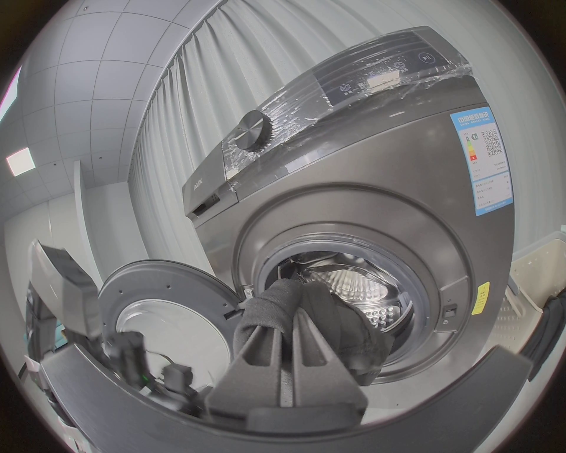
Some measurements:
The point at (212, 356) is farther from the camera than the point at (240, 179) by 2.2 inches.
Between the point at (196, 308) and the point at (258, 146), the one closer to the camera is the point at (258, 146).
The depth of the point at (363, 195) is 6.3 inches.
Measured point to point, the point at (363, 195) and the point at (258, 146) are 5.8 inches apart.
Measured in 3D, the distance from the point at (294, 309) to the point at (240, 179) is 8.1 inches.
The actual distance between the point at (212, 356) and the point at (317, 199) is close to 16.9 inches.
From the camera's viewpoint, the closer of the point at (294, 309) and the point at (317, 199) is the point at (294, 309).
